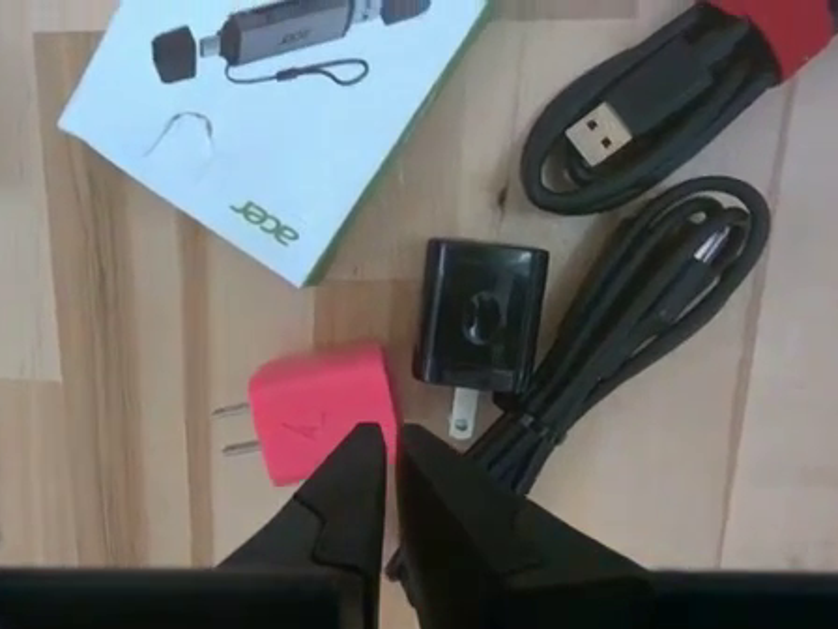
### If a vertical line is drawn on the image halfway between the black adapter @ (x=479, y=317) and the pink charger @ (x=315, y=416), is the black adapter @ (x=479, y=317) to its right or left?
right

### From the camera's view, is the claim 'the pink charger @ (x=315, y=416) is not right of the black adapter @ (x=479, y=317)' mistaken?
no

